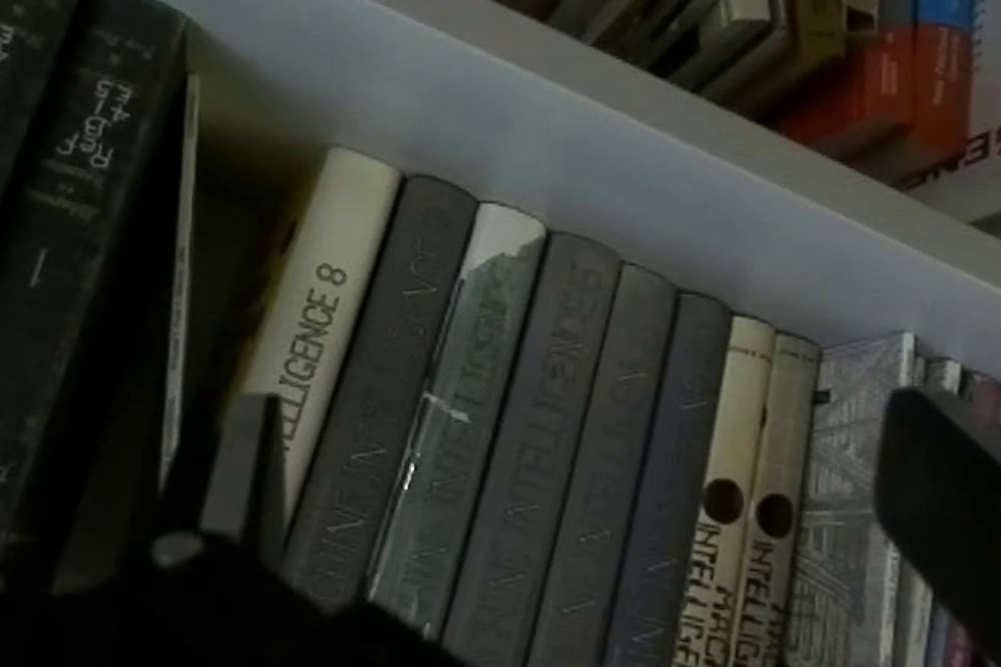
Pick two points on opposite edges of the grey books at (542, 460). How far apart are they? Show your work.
Actual size ~ 4.1 cm
Edge pixels: (492, 448), (570, 467)
Apparent size = sqrt((570 - 492)**2 + (467 - 448)**2) = 80 px
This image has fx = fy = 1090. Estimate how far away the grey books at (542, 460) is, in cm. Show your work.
Depth = focal length * actual size / apparent size = 1090 * 4.1 / 80 = 55.9 cm
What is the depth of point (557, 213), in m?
0.56
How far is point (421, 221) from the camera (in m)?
0.55
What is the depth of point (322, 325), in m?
0.54
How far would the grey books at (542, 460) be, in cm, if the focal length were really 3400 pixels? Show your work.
Depth = focal length * actual size / apparent size = 3400 * 4.1 / 80 = 174.2 cm
